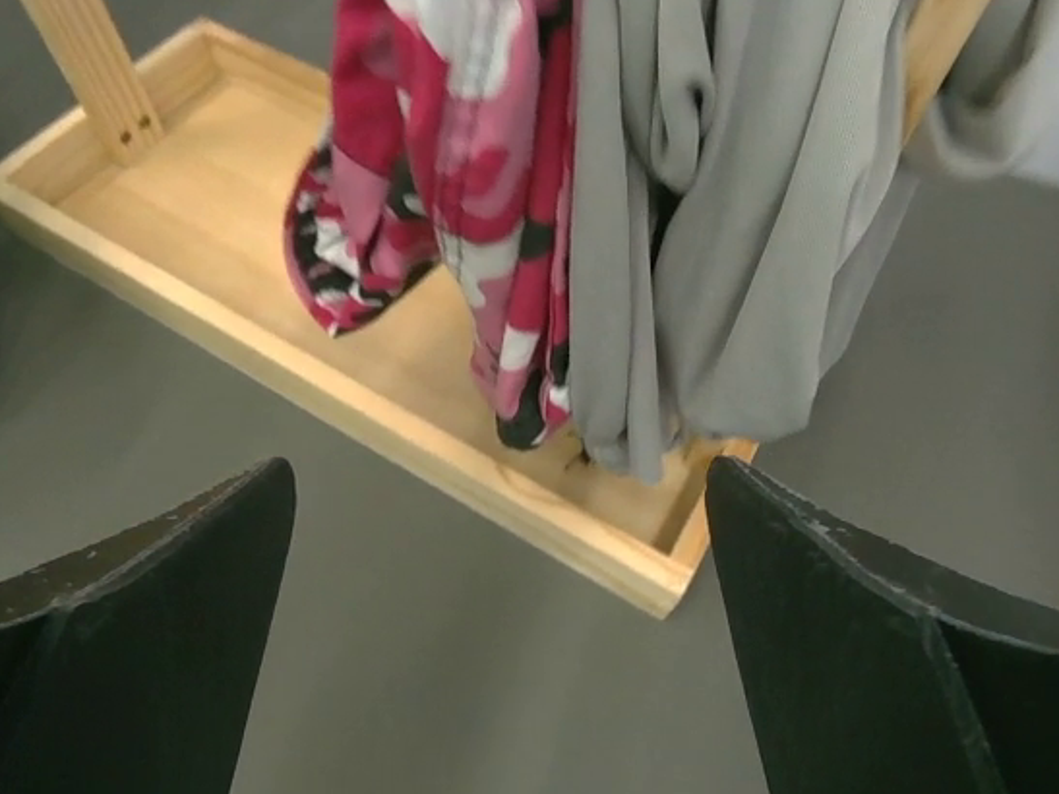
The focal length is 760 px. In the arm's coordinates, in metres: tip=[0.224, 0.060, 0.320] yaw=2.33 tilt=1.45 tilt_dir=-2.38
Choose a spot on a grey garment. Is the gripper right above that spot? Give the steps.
Grey garment: pixel (744, 22)
Where the gripper would land: (497, 721)
Error right in the image ≈ 0.065 m
Error up in the image ≈ 0.126 m
Image right, in the arm's axes = (cos(yaw), sin(yaw)) = (cos(2.33), sin(2.33)) = (-0.688, 0.725)
Image up, in the arm's axes = (-sin(yaw), cos(yaw)) = (-0.725, -0.688)
Move = error right × image right + error up × image up = 0.065 × (-0.688, 0.725) + 0.126 × (-0.725, -0.688) = (-0.136, -0.040) m
New position = tip + move = (0.224, 0.060) + (-0.136, -0.040) = (0.088, 0.020) m
Distance to move = √((-0.136)² + (-0.040)²) = 0.142 m
Lined up (within 0.02 m)? 0.142 ≥ 0.02, so no
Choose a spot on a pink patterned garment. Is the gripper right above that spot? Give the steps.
Pink patterned garment: pixel (448, 148)
Where the gripper would land: (497, 721)
Error right in the image ≈ -0.016 m
Error up in the image ≈ 0.115 m
Image right, in the arm's axes = (cos(yaw), sin(yaw)) = (cos(2.33), sin(2.33)) = (-0.688, 0.725)
Image up, in the arm's axes = (-sin(yaw), cos(yaw)) = (-0.725, -0.688)
Move = error right × image right + error up × image up = -0.016 × (-0.688, 0.725) + 0.115 × (-0.725, -0.688) = (-0.072, -0.091) m
New position = tip + move = (0.224, 0.060) + (-0.072, -0.091) = (0.152, -0.031) m
Distance to move = √((-0.072)² + (-0.091)²) = 0.116 m
Lined up (within 0.02 m)? 0.116 ≥ 0.02, so no
